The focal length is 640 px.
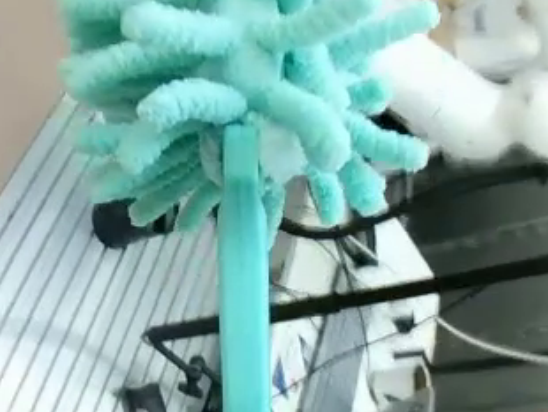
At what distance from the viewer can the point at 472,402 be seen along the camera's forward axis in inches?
103.85

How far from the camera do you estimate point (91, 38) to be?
0.132m

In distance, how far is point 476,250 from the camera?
3383 millimetres

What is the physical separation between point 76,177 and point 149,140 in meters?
0.815

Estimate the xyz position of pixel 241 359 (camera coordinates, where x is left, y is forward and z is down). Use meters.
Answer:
(0.006, 0.120, 0.029)

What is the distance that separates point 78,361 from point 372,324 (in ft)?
2.149

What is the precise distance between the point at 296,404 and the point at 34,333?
450 millimetres

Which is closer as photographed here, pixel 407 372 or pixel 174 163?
pixel 174 163

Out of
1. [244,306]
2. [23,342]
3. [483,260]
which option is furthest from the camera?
[483,260]

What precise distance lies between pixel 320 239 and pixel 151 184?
3.459 ft

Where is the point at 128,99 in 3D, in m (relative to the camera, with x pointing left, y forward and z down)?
(0.030, 0.131, -0.023)

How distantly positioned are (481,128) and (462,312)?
240.7cm

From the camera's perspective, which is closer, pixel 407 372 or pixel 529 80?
pixel 529 80

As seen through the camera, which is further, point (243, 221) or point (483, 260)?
point (483, 260)

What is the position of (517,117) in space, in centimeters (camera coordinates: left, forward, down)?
(-30.2, 76.0, -11.5)

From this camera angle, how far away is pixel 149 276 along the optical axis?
0.969 meters

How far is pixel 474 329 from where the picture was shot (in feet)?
9.512

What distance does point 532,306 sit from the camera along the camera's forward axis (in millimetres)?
2786

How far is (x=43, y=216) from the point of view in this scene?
2.731 feet

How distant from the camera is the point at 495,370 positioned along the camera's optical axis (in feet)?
8.817

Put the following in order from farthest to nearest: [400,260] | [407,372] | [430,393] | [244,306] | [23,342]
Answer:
[400,260]
[407,372]
[430,393]
[23,342]
[244,306]

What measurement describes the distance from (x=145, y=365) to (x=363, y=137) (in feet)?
2.742

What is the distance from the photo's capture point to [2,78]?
66.0cm
